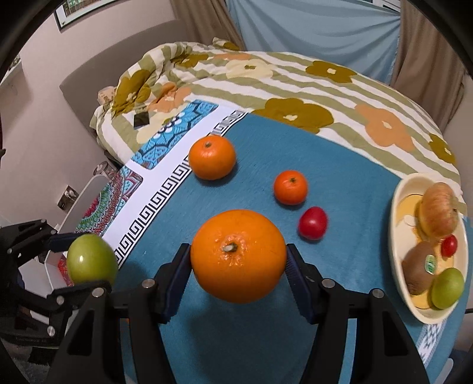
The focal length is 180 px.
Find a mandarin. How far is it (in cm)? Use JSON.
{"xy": [290, 187], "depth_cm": 17.8}
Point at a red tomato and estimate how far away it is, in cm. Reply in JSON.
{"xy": [312, 222], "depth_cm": 16.0}
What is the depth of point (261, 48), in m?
1.083
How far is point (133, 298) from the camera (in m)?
0.061
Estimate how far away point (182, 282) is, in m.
0.089
